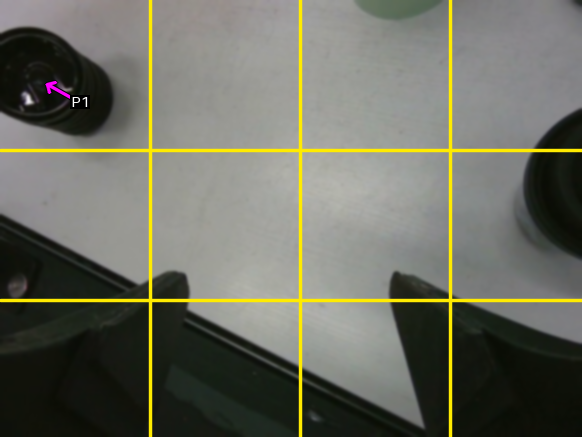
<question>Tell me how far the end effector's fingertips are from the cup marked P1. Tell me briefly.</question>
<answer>Distance from the claw tips to the cup marked P1 is estimated at 34.5 centimetres.</answer>
